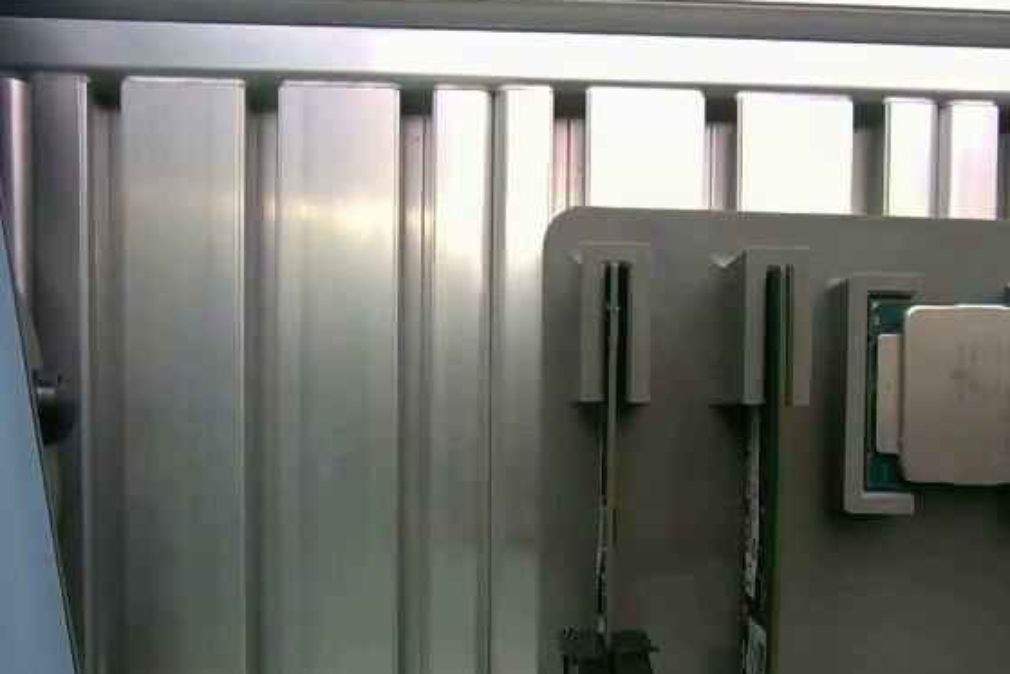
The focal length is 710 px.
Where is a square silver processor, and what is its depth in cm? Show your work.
Position in the image: (978, 394)
Opposite edges: (977, 306), (977, 485)
Size in the image = 485 − 306 = 179 px
Real size ≈ 4.3 cm
Distance from the camera = focal length × real size ÷ size in the image = 710 × 4.3 ÷ 179 = 17.1 cm
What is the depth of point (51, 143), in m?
0.180
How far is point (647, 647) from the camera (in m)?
0.143
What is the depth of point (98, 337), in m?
0.182
